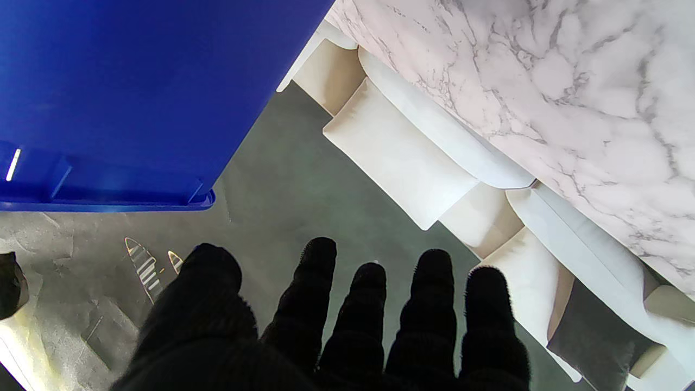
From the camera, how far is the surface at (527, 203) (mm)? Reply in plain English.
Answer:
In camera coordinates, the surface at (527, 203) has a depth of 569 mm.
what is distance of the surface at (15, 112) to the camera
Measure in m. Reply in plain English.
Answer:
Relative to the camera, the surface at (15, 112) sits at a depth of 0.101 m.
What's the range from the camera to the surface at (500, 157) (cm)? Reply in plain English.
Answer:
Looking through the camera, the surface at (500, 157) is about 55.3 cm away.
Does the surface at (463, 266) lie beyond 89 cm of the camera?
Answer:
No
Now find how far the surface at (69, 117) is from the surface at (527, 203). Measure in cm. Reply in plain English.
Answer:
A straight line from the surface at (527, 203) to the surface at (69, 117) would be 65.1 cm long.
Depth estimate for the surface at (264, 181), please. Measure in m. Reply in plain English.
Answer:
Seen from the camera, the surface at (264, 181) lies at a depth of 0.660 m.
